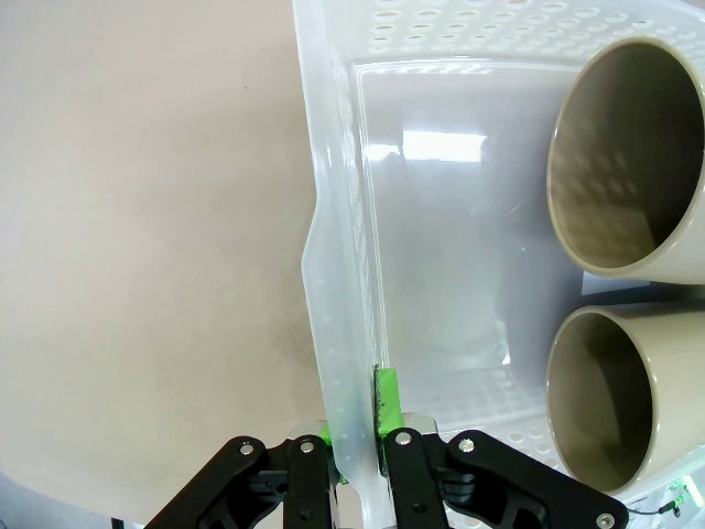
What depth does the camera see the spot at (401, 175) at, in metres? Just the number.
0.172
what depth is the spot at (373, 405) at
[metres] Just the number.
0.122
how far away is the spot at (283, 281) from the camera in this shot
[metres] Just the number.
0.194
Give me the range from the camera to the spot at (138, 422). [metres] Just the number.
0.231
